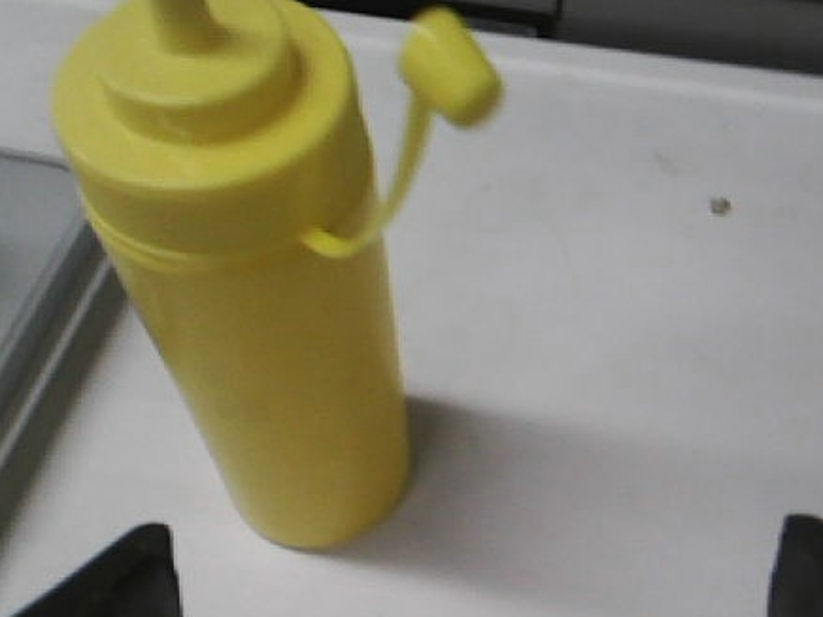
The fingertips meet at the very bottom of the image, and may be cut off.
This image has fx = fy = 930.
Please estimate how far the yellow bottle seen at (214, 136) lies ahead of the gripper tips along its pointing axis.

about 78 mm

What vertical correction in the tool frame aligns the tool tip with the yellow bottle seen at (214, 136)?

up by 45 mm

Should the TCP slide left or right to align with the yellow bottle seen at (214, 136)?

left

